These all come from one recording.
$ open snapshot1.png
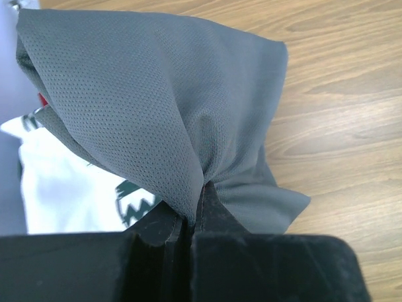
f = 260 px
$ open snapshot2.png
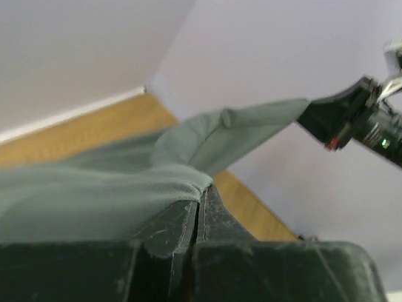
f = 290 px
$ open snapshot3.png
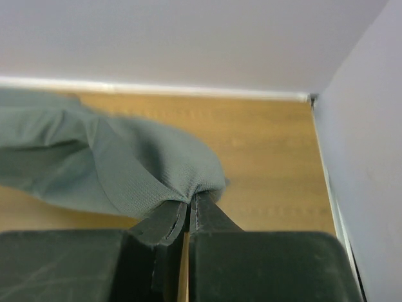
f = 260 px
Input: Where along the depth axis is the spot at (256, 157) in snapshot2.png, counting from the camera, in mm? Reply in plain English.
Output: Roughly 916 millimetres.
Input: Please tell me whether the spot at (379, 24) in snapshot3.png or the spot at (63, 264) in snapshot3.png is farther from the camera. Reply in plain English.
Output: Farther: the spot at (379, 24) in snapshot3.png
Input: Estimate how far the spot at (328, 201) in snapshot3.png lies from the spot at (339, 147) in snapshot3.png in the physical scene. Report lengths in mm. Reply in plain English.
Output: Approximately 130 millimetres.
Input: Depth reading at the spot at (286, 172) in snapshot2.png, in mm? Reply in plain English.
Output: The spot at (286, 172) in snapshot2.png sits about 889 millimetres away.
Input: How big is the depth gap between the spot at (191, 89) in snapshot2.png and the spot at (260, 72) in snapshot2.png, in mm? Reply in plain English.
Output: 129 millimetres more distance.
